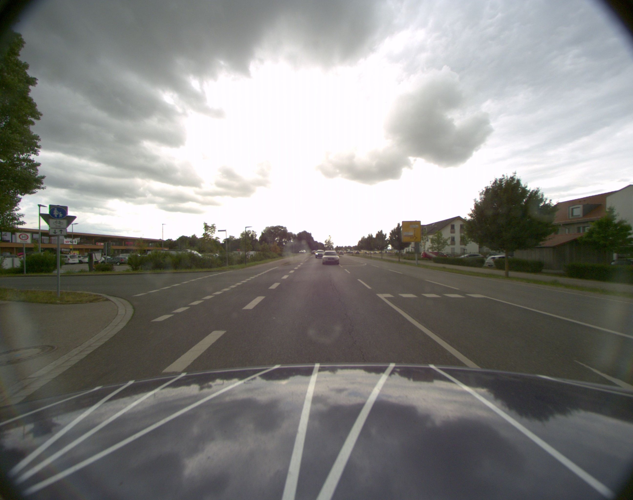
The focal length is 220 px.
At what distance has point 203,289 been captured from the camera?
9.88 meters

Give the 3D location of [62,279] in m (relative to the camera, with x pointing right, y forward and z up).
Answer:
(-17.51, 15.27, -1.85)

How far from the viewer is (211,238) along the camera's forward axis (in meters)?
24.8

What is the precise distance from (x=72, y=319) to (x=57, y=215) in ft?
14.6

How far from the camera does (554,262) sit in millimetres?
20060

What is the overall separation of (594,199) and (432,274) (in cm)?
3705

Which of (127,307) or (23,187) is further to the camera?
(23,187)

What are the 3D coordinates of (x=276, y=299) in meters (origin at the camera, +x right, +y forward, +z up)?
(-1.37, 7.32, -1.56)

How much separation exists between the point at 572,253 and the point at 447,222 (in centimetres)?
3751

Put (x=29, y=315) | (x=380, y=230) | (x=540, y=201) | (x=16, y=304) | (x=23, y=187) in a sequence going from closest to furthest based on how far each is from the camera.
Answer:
1. (x=29, y=315)
2. (x=16, y=304)
3. (x=23, y=187)
4. (x=540, y=201)
5. (x=380, y=230)

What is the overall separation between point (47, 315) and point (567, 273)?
29.3 m

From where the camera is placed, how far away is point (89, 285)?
474 inches

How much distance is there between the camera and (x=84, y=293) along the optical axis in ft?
31.8

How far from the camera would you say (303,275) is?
46.8 ft

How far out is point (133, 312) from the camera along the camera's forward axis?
6.40m

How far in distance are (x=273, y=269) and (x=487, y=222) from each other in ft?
53.3

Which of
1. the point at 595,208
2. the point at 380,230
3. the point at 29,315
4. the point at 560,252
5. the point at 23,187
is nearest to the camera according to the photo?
the point at 29,315

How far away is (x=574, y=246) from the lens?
20.0 m

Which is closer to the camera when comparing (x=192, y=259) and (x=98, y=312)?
(x=98, y=312)

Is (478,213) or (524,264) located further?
(524,264)

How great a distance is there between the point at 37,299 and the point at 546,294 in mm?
19124

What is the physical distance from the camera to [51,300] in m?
7.75

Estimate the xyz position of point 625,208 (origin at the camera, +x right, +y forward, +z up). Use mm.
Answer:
(35670, 25765, 5038)
